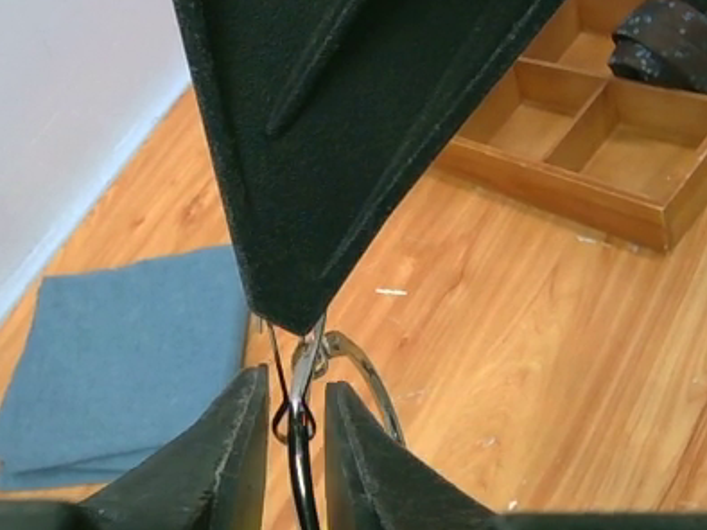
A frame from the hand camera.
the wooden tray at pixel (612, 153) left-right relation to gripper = right
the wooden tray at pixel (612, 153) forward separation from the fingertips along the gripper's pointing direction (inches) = 13.1
